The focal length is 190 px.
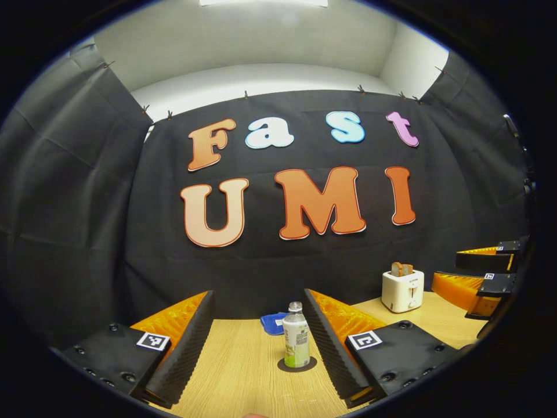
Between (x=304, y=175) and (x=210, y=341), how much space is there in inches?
28.59

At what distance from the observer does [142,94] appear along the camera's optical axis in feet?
3.466

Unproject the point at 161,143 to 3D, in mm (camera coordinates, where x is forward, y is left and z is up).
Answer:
(840, 651, 435)

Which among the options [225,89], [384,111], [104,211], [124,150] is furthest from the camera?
[225,89]

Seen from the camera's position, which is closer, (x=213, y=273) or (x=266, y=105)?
(x=213, y=273)

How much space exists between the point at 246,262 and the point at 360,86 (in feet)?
4.972

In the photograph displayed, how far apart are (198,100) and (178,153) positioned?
2.093 ft

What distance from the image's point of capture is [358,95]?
3.039 ft

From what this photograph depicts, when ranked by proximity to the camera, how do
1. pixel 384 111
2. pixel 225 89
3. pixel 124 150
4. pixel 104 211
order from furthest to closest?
pixel 225 89 → pixel 384 111 → pixel 124 150 → pixel 104 211

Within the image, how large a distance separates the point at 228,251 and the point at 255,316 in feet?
1.002

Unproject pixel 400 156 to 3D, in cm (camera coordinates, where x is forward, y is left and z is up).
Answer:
(72.2, -59.8, 28.5)

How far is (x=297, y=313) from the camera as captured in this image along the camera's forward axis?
0.288m

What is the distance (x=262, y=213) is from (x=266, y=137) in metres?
0.423

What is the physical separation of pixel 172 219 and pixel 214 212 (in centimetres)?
18.9

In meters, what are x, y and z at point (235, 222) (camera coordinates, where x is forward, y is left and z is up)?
(0.641, 0.152, -0.055)

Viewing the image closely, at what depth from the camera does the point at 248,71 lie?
1107 millimetres

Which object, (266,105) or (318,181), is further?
(266,105)

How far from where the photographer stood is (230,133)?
0.831 meters

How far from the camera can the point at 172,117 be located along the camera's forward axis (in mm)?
958

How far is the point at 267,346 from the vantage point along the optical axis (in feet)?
1.229

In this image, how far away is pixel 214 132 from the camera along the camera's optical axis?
0.857 metres

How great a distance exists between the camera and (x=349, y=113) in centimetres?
84.5

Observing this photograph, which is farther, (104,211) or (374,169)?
(374,169)
